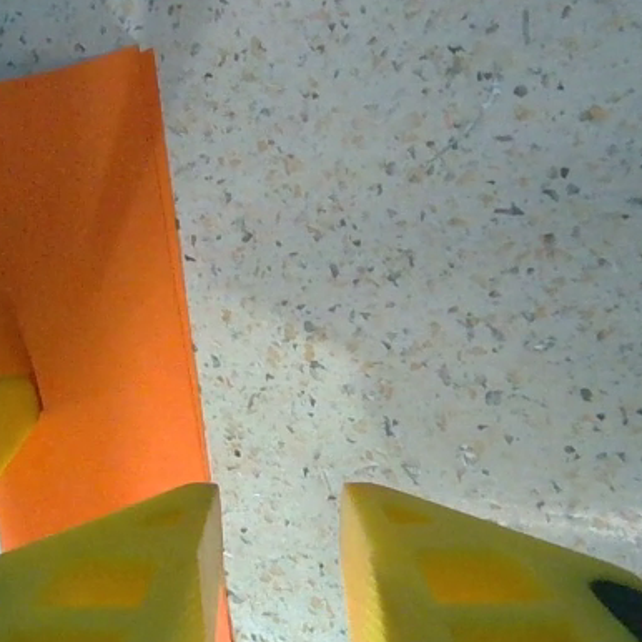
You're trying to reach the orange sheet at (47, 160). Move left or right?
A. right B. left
B
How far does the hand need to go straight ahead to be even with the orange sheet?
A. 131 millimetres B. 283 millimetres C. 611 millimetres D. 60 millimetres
A
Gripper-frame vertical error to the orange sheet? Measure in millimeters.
14 millimetres up
